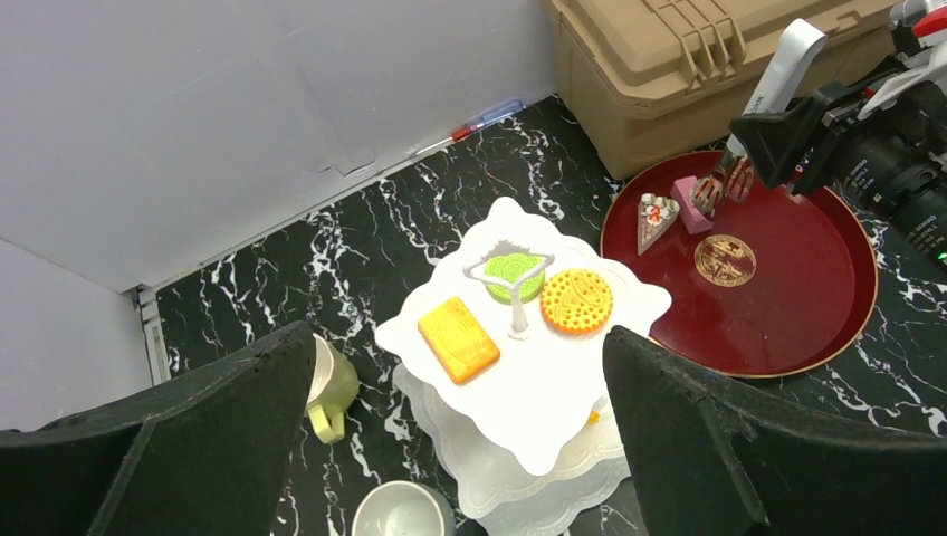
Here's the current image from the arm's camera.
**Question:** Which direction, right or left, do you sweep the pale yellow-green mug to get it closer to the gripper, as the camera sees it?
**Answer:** right

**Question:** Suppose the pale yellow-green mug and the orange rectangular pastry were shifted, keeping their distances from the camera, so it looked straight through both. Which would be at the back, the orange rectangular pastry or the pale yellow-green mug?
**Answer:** the pale yellow-green mug

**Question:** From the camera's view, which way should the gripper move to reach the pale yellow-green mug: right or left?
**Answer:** left

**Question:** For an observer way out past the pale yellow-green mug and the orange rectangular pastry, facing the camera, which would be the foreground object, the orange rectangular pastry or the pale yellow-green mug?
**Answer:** the pale yellow-green mug

